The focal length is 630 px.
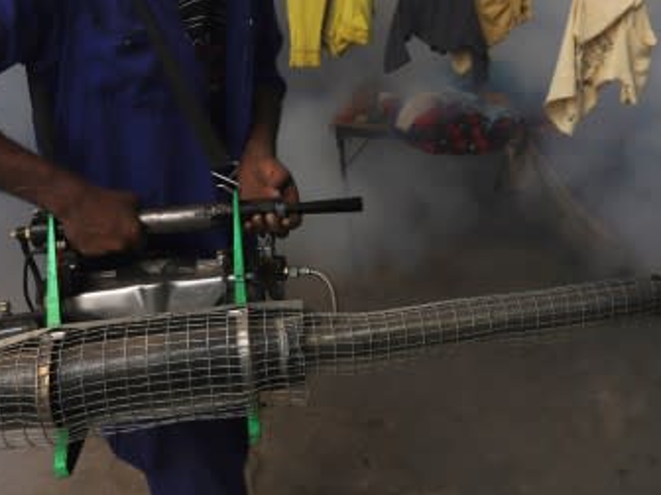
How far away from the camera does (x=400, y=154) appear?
5728mm

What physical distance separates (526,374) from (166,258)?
8.61ft

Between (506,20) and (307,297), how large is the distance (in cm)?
247

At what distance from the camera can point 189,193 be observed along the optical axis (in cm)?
199

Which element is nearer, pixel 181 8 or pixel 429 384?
pixel 181 8

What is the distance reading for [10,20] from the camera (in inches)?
61.2

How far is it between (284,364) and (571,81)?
2.71m

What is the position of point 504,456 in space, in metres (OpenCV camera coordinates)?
(0.91, 1.04, 3.30)

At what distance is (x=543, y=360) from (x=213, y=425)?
7.88 ft

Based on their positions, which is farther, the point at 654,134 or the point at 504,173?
the point at 504,173

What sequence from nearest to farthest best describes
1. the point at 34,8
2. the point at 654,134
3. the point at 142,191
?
the point at 34,8
the point at 142,191
the point at 654,134

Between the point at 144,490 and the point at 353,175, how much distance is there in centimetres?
308

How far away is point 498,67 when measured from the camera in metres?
5.14

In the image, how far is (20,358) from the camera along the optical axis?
1444 mm

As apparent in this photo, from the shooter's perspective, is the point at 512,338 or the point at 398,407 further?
the point at 398,407

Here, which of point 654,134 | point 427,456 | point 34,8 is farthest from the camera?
point 654,134

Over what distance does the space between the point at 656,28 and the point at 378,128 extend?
220 cm

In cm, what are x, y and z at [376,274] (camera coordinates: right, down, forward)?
(39, 18, 500)

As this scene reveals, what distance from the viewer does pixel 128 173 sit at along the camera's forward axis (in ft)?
6.26

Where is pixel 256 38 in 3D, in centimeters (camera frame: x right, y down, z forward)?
(-24, -70, 209)

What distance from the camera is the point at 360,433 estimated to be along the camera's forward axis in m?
3.59

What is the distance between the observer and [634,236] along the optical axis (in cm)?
476

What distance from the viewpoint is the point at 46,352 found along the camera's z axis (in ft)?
4.72
